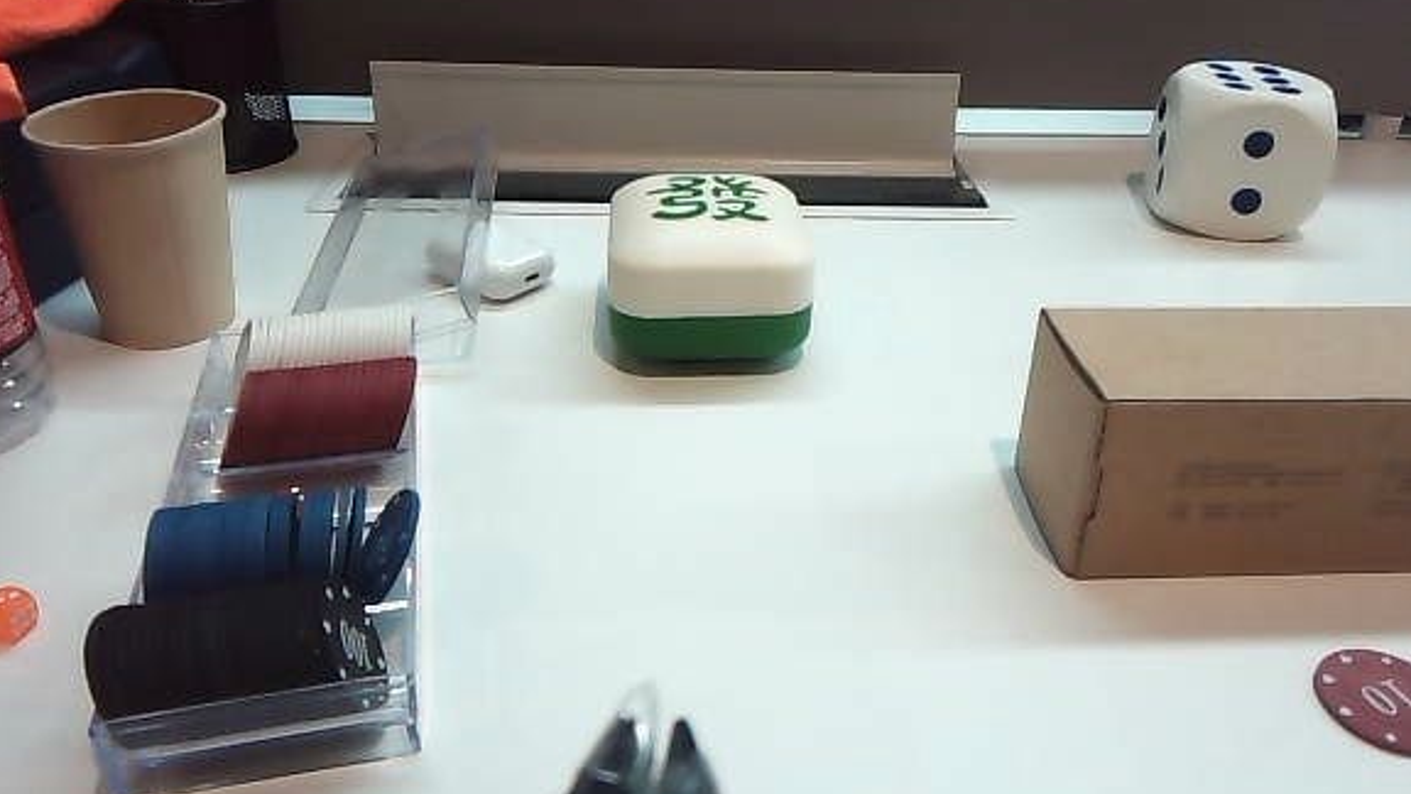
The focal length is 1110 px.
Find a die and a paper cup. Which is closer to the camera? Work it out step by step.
Die: at (1243, 138), depth ~ 59.5 cm
Paper cup: at (133, 158), depth ~ 43.1 cm
Depths: 43.1 < 59.5
Answer: paper cup
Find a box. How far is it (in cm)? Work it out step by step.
Location: (1194, 439)
Edge pixels: (1267, 310), (1269, 572)
Size in pixels = sqrt((1269 - 1267)**2 + (572 - 310)**2) = 262 px
Actual size ~ 8.9 cm
Distance from the camera = focal length * actual size / size in pixels = 1110 * 8.9 / 262 = 37.7 cm
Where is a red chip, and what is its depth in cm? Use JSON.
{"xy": [1397, 707], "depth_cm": 31.7}
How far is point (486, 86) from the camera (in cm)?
69.4
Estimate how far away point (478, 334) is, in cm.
49.5
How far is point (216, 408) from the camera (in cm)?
40.5
